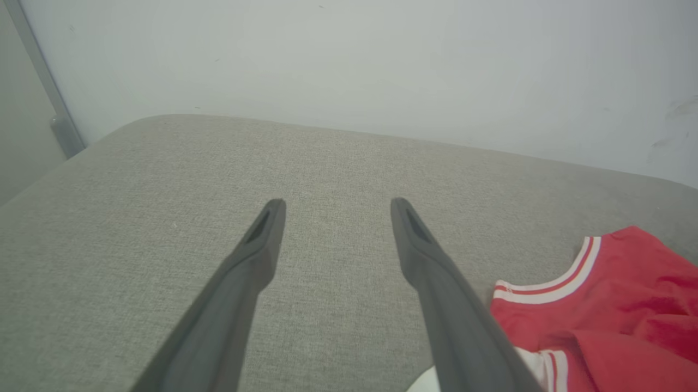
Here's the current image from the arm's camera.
How far away does the surface at x=154, y=79 sit from the point where this was shot? A rough figure will do. Don't use digits.

Fifty-six centimetres.

How far off is the surface at x=490, y=186 from whoever took this picture? A rough figure will do. Don't use digits.

Thirty-four centimetres.

Say how far the surface at x=393, y=295 is from the surface at x=543, y=302. A rough figure will do. Don't use digits.

Twelve centimetres.

What's the 3D distance the surface at x=154, y=79 to the surface at x=339, y=110? A rough figure will do. Don't use digits.

Forty centimetres.

How far away does the surface at x=543, y=302 sit from the point where this was shot? A rough figure will do. Don't use digits.

Twenty-one centimetres.

What is the true 3D distance from the surface at x=566, y=55 to the surface at x=490, y=186? A rough figure will do. Don't use digits.

Thirty-nine centimetres.

What distance separates the surface at x=281, y=361 from the camera? A rough figure will do. Don't use digits.

Seventeen centimetres.

Compare the depth of the surface at x=393, y=295 and the surface at x=566, y=55. Which is farther?

The surface at x=566, y=55.

